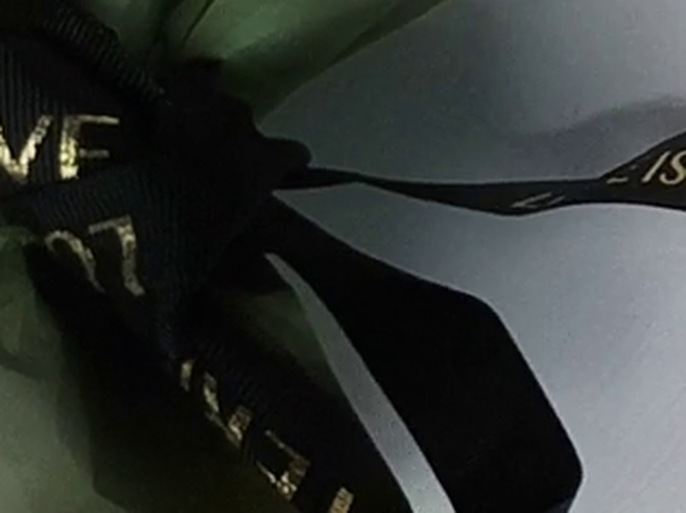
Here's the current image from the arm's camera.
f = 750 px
What's the distance from my viewpoint to the spot at (276, 404)? Answer: About 8.8 centimetres.
What's the distance to the spot at (610, 302) from the camera position? Answer: About 16.7 centimetres.
Please report the distance between the lens and the spot at (184, 249). Answer: About 8.8 centimetres.
Measure how far the spot at (610, 302) and the spot at (610, 215) are from each other. Answer: About 2.0 centimetres.
